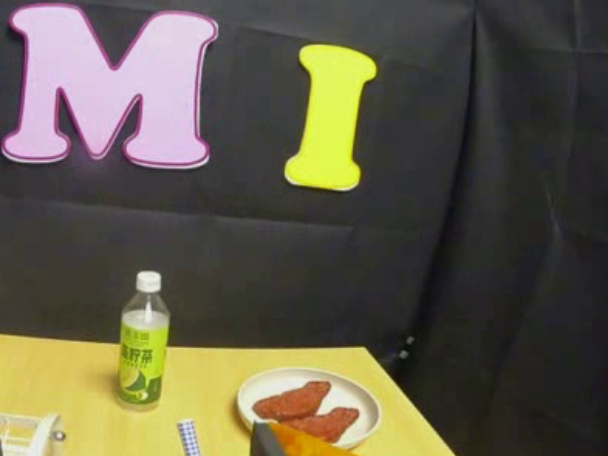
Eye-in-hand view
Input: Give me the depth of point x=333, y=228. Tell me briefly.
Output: The distance from the camera to point x=333, y=228 is 975 mm.
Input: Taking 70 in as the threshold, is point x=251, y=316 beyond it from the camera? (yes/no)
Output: no
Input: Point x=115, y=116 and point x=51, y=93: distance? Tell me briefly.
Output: Point x=115, y=116 and point x=51, y=93 sit about 114 mm from each other.
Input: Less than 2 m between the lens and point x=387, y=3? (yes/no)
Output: yes
